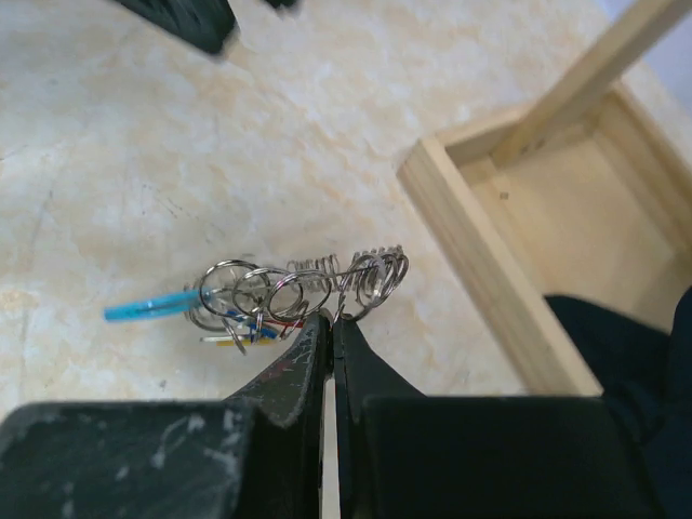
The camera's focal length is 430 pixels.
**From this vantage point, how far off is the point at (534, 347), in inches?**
11.3 in

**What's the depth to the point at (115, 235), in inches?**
11.2 in

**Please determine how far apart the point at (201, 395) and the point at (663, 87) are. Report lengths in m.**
0.595 m

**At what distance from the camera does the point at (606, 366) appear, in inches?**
12.4 in

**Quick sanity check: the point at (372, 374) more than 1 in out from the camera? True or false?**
true

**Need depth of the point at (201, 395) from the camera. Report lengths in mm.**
261 mm

